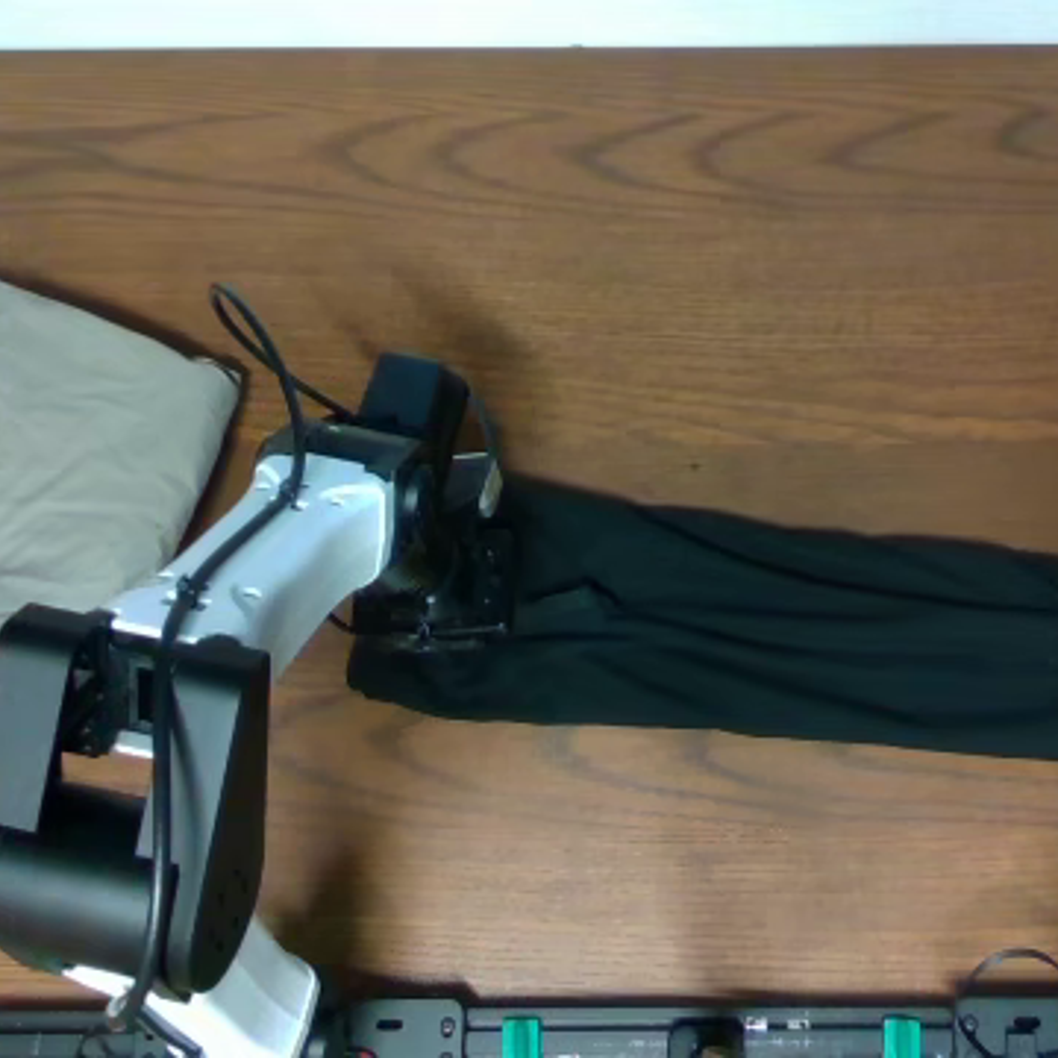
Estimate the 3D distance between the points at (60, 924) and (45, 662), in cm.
9.0
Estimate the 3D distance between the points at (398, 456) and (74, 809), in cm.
23.8
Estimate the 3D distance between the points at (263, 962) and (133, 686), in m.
0.194
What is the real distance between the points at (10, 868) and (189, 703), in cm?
8.6
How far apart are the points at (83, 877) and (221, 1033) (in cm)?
16.5
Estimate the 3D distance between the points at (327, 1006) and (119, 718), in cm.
28.5
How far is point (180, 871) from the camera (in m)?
0.458
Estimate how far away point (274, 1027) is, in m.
0.651
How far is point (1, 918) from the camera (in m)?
0.467
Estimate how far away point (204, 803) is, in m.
0.458
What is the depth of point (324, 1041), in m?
0.698
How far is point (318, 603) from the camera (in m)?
0.591
